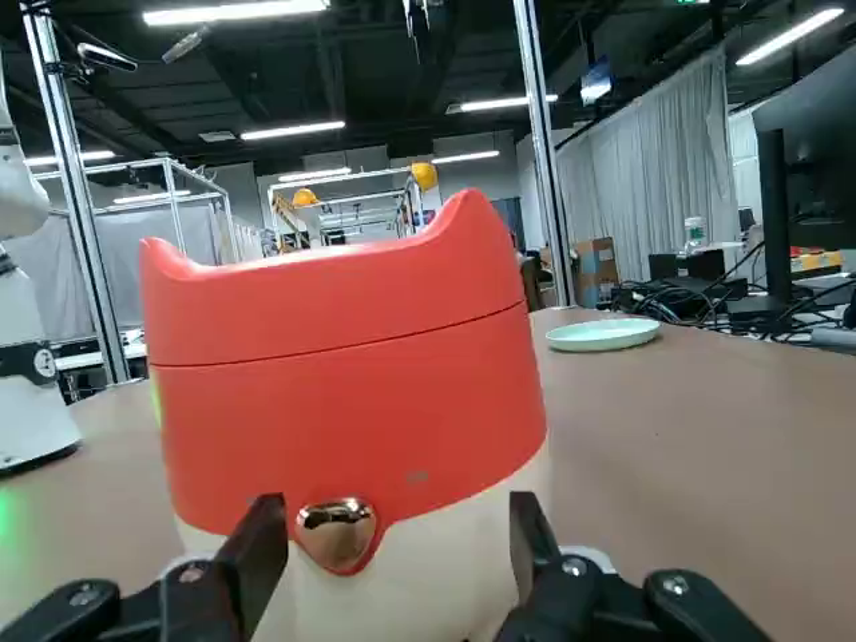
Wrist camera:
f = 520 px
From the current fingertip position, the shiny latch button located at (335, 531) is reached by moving 0.9 in left, 0.5 in down and 0.4 in forward.
